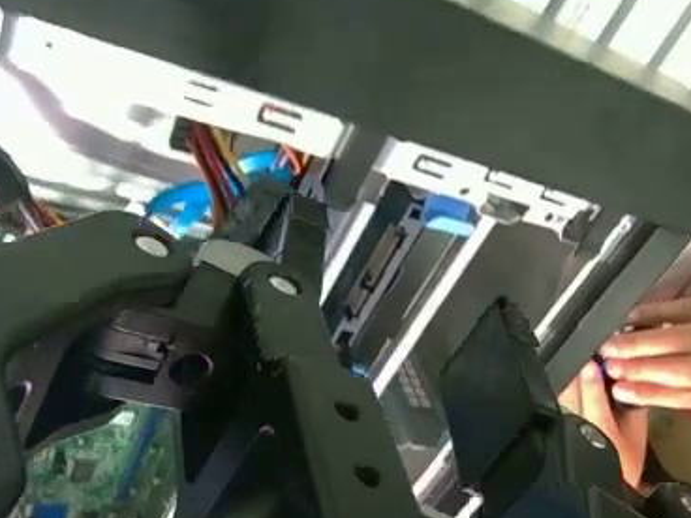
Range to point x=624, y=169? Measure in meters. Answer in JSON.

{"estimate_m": 0.225}

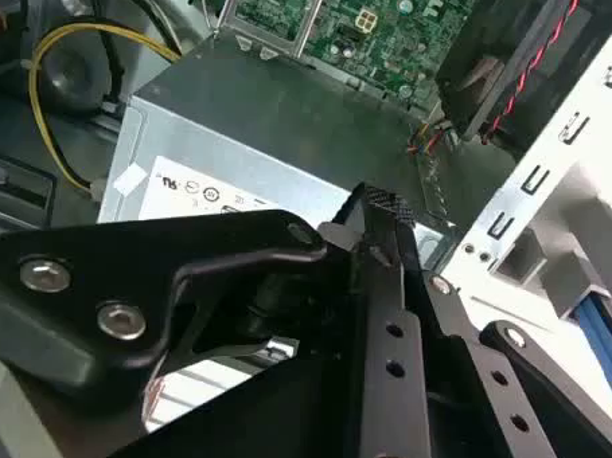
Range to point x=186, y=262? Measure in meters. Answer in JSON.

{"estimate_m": 0.090}

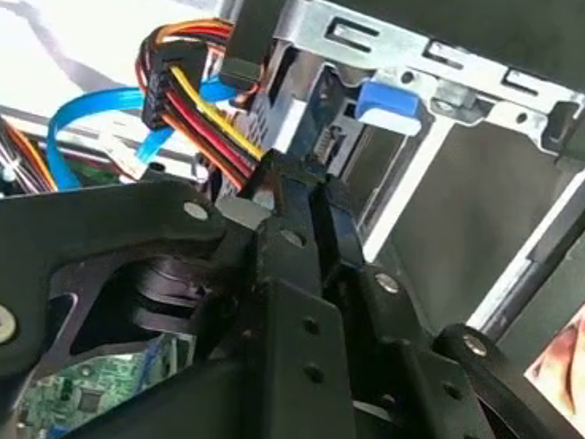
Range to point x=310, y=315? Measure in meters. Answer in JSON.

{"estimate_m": 0.093}

